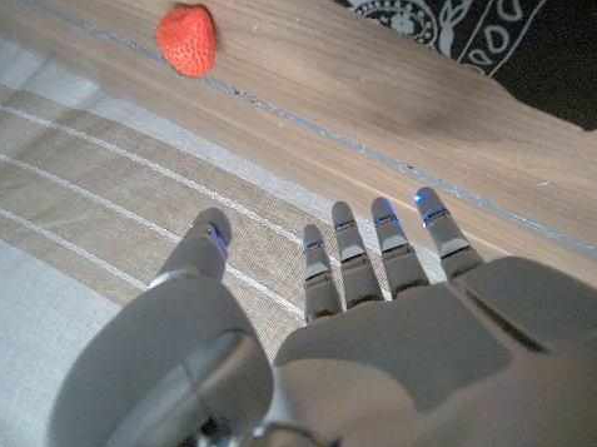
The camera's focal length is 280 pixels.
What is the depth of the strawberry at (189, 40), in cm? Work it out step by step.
Real size ≈ 4.7 cm
Edges: (157, 40), (215, 40)
Size in pixels = 215 - 157 = 58 px
Distance from the camera = focal length · real size / size in pixels = 280 · 4.7 / 58 = 22.7 cm
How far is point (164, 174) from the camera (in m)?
0.621
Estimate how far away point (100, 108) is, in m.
0.675
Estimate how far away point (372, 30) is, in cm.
15.4
